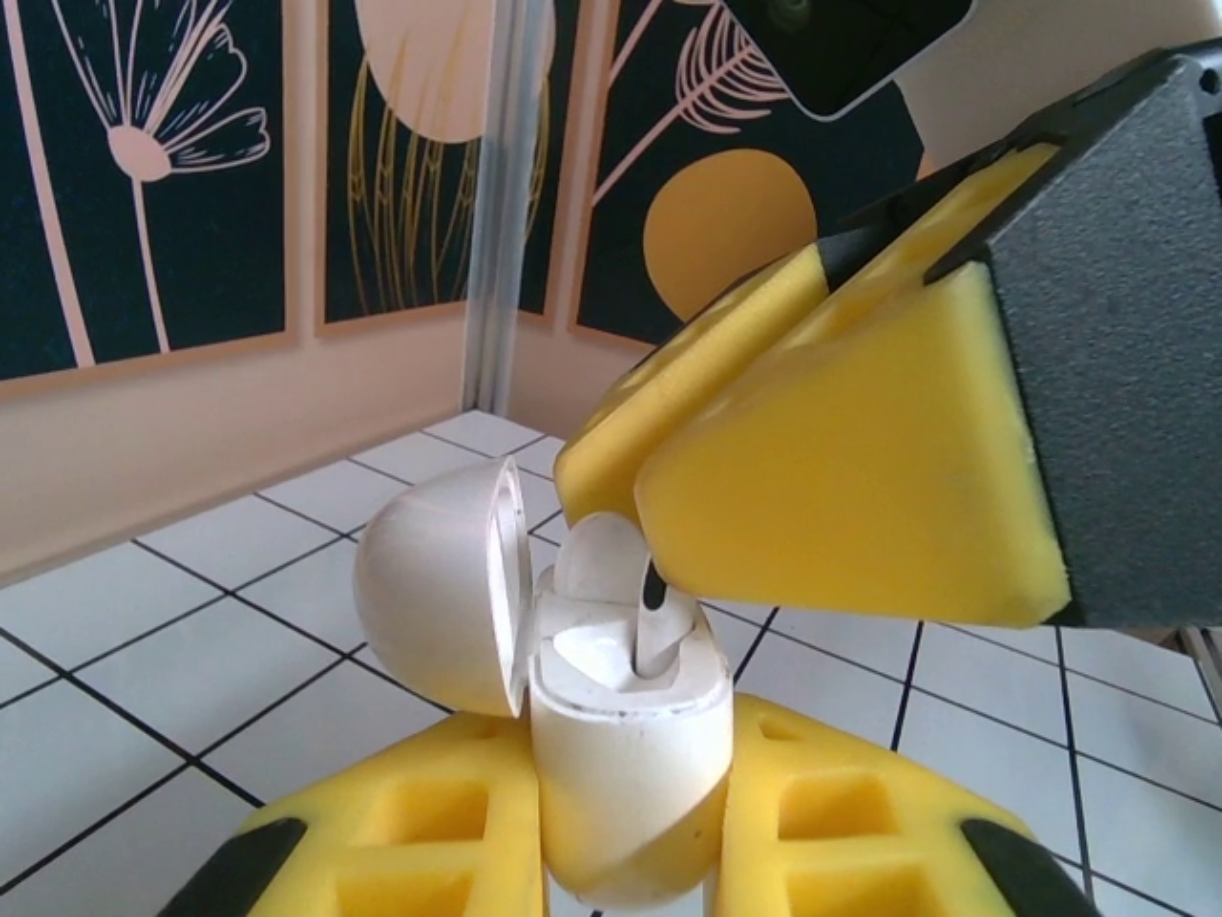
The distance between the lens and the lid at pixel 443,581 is 8 centimetres.
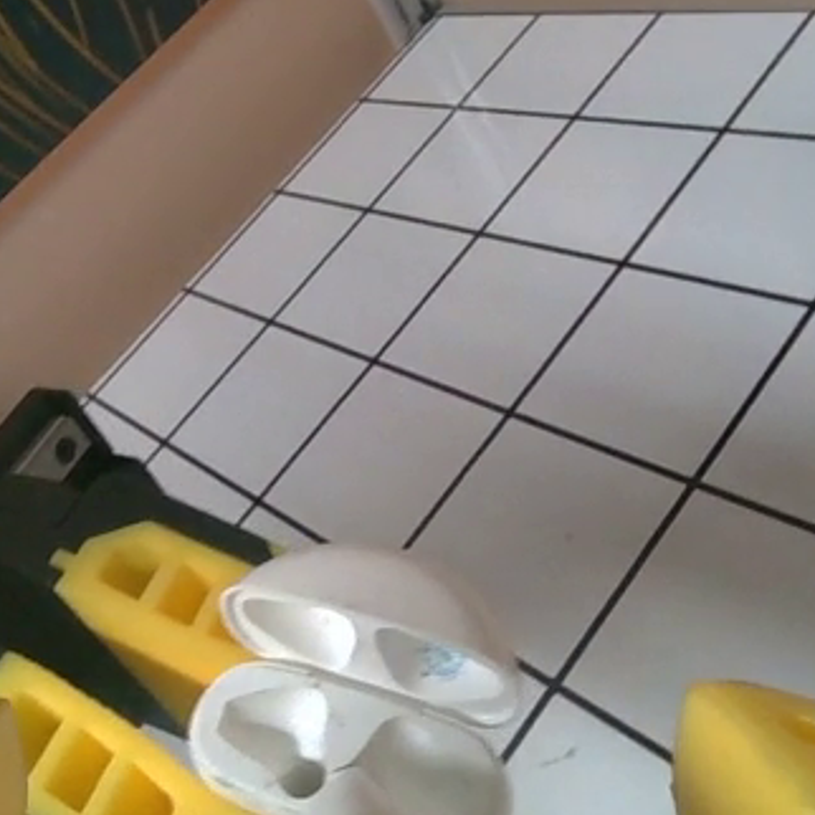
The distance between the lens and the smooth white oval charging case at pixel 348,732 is 14 centimetres.
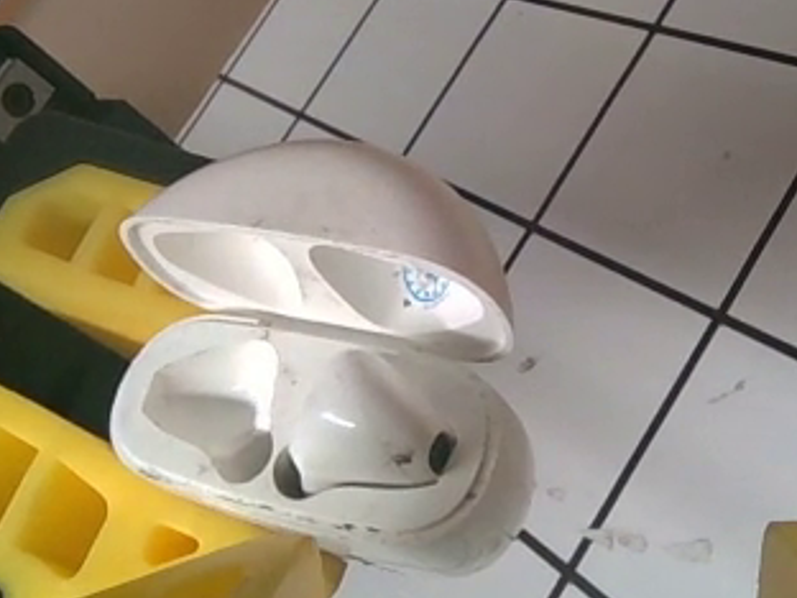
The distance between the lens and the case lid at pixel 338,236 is 10 centimetres.
